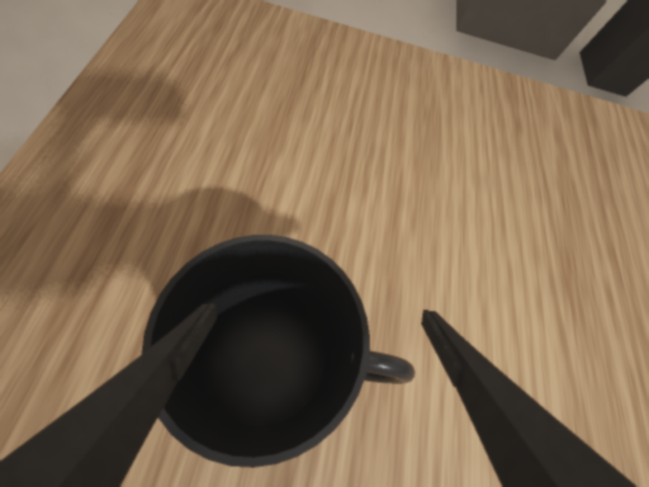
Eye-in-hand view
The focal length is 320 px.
The mug at [268, 350]: left or right of the hand? -> Left, no doubt.
move needed by the fingertips to reach the spot at [268, 95], gripper frame -> That's 5.6 cm to the left, 10.8 cm up and 24.7 cm forward.
The spot at [127, 88] - right of the hand or not? Reply YES or NO. -> NO
depth from camera for the mug at [268, 350] -> Maybe 22.4 cm.
left or right of the jaws: the spot at [283, 381] -> Left, as far as I can tell.
